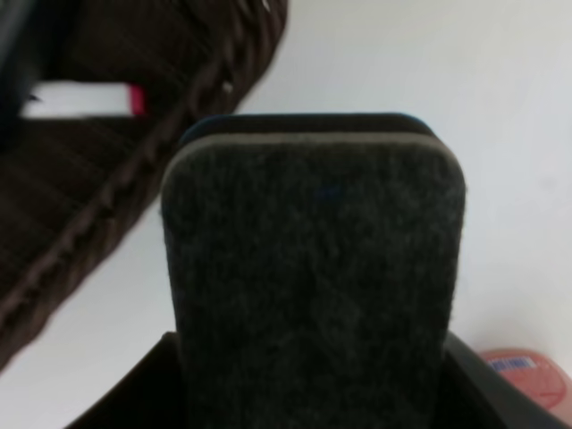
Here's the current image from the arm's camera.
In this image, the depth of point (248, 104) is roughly 23.6 cm.
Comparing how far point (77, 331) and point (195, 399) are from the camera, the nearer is point (195, 399).
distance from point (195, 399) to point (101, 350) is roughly 19.6 cm
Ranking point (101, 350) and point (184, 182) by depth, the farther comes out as point (101, 350).
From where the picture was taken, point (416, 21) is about 22.5 cm away.
